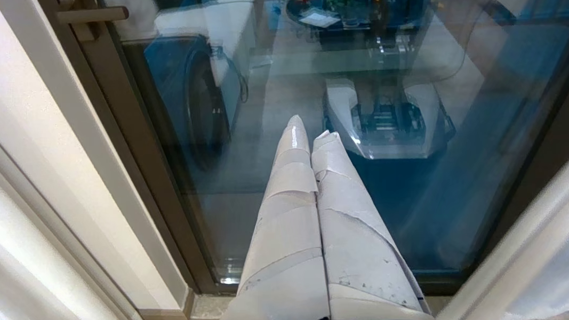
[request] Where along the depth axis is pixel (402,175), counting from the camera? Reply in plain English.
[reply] The depth is 83.2 centimetres.
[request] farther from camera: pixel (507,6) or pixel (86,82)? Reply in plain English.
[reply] Pixel (86,82).
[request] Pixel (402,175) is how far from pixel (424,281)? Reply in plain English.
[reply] Around 48.7 centimetres.
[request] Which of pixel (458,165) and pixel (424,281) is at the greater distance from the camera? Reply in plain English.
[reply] Pixel (424,281).
